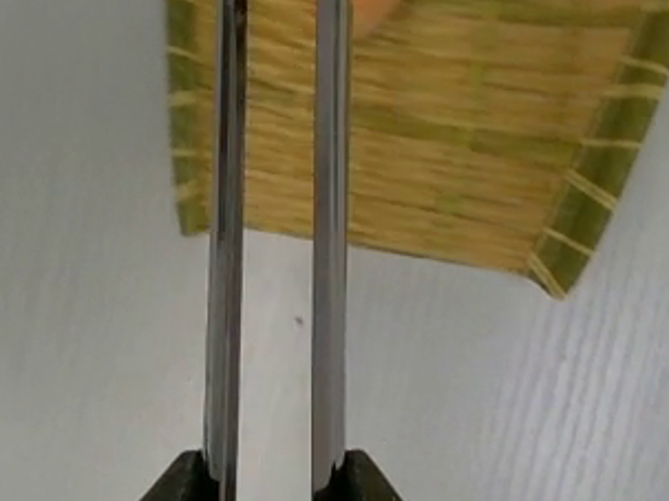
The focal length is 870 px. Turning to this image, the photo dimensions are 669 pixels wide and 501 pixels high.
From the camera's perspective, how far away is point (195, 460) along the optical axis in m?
0.13

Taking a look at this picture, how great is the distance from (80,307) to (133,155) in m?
0.06

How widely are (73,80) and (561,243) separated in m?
0.17

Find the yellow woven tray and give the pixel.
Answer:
[471, 93]

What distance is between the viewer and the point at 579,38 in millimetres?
282

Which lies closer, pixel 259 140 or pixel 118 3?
pixel 259 140

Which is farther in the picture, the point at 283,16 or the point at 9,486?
the point at 9,486

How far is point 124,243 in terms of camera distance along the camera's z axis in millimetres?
308

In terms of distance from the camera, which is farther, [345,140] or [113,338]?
[113,338]

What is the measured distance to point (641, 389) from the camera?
30.3 cm

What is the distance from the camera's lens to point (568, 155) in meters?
0.28

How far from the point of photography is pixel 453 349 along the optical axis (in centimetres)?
30.5

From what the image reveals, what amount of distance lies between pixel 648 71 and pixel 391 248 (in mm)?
92

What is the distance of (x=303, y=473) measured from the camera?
307mm

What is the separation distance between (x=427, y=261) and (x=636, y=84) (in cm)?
8.6

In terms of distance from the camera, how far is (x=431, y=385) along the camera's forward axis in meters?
0.30

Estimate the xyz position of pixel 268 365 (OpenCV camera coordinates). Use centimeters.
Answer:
(-2.4, 4.1, 30.6)

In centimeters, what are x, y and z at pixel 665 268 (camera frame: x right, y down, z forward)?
(11.3, 0.7, 30.2)
